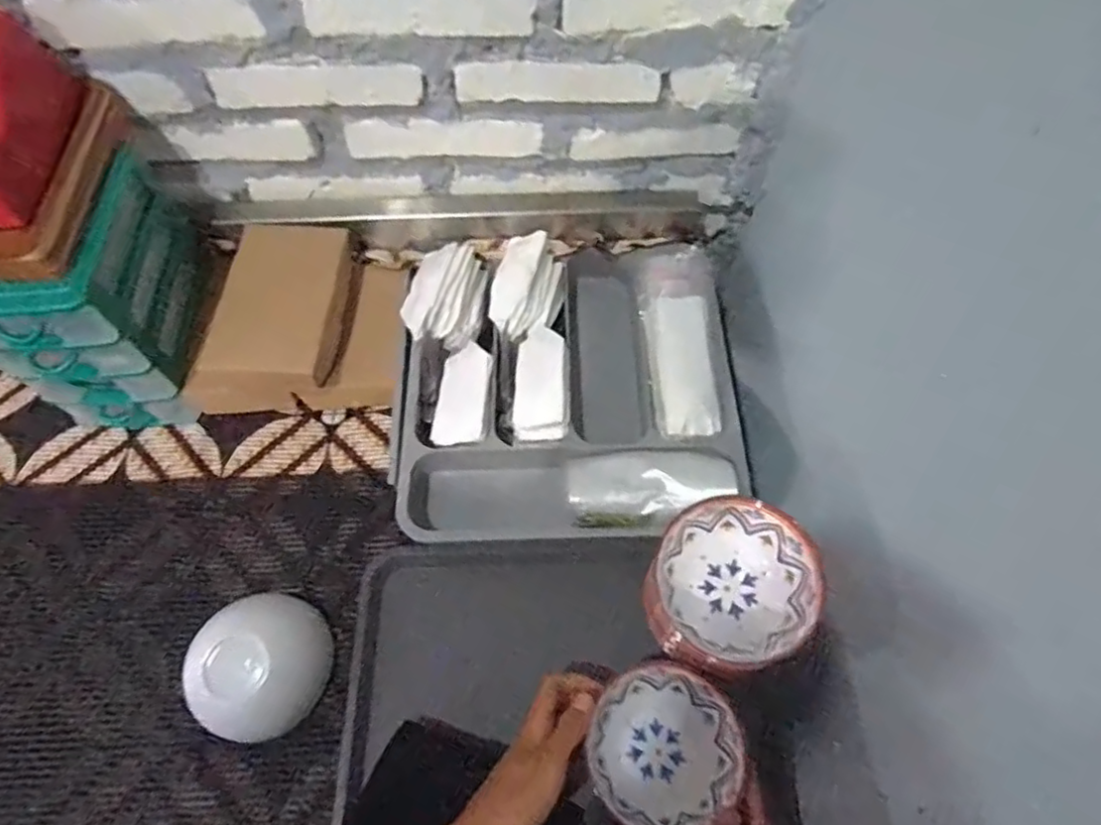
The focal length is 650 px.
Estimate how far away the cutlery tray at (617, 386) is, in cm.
68.1
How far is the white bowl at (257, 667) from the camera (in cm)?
55.7
